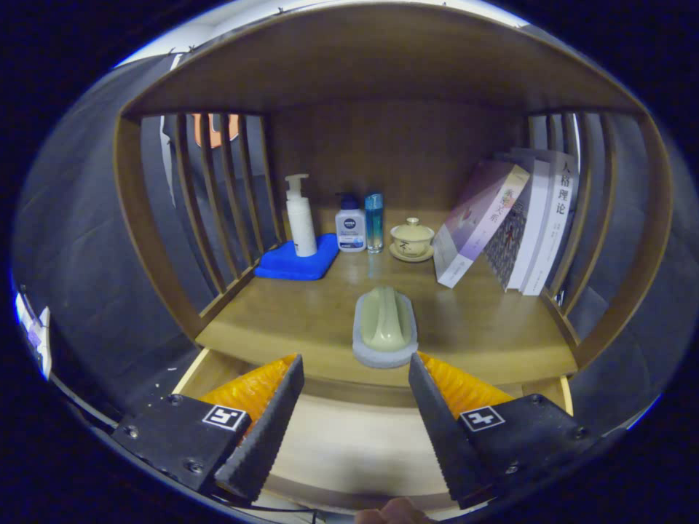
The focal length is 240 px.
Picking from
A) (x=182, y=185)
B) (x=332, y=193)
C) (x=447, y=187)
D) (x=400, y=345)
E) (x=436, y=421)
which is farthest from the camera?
(x=332, y=193)

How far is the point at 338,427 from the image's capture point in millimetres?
248

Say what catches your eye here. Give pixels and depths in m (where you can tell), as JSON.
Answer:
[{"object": "blue tray", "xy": [295, 263], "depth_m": 0.417}, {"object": "drawer", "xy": [352, 445]}, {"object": "lidded tea cup", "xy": [413, 238], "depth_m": 0.401}, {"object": "small blue-capped bottle", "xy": [350, 228], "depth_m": 0.461}, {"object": "wooden countertop", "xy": [295, 319], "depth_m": 0.312}, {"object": "white pump bottle", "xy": [300, 217], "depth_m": 0.433}]

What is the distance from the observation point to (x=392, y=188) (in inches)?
17.28

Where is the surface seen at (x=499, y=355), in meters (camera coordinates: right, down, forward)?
(0.177, 0.127, 0.213)

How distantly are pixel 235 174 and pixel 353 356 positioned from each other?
411 mm

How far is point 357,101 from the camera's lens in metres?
0.349

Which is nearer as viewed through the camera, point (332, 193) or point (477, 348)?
point (477, 348)

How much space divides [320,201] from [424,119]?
0.294 m

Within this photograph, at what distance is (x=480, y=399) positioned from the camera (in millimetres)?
74

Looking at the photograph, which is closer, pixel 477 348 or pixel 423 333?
pixel 477 348

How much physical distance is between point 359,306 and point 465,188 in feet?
1.085

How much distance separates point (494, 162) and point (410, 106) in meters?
0.197

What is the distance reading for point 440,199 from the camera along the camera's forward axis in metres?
0.426

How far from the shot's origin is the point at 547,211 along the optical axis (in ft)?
0.766

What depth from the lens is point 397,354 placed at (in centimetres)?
21.8

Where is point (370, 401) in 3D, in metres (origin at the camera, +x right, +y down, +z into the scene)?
(0.030, 0.238, 0.288)

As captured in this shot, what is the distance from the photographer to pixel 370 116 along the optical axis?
0.363 m
